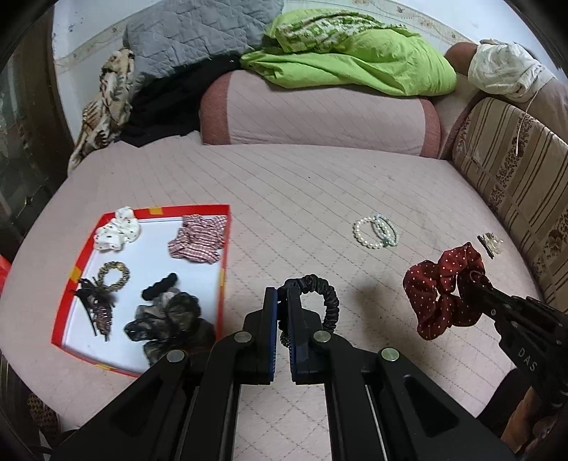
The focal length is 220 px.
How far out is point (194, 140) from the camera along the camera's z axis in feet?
1.903

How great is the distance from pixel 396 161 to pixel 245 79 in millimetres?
500

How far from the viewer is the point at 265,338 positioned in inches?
2.96

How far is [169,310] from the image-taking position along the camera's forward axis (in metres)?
0.192

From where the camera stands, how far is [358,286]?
0.919 feet

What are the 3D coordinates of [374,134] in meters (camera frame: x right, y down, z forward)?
(0.279, -0.311, 0.567)

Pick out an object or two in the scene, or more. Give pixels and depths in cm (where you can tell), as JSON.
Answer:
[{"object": "pearl bracelets", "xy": [376, 230]}, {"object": "red-and-white checked scrunchie", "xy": [198, 239], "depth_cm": 28.7}, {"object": "green blanket", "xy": [355, 56], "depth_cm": 44.9}, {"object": "thin black scrunchie", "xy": [321, 293]}, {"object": "red box", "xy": [224, 262], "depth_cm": 26.9}, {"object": "white scrunchie", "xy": [118, 228], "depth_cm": 28.5}]

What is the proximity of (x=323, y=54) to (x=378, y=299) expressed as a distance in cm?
64.8

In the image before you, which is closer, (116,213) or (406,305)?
(406,305)

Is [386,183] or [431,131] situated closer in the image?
[386,183]

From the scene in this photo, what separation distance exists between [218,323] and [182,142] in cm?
56.4

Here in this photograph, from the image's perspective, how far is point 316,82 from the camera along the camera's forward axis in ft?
1.590

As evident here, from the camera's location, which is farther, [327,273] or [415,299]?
[327,273]

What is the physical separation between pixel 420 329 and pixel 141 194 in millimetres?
529

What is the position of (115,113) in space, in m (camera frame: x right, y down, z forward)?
(-0.599, -0.444, 0.511)

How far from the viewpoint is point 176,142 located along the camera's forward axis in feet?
1.845

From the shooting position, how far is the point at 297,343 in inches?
2.81

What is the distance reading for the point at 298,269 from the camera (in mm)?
298
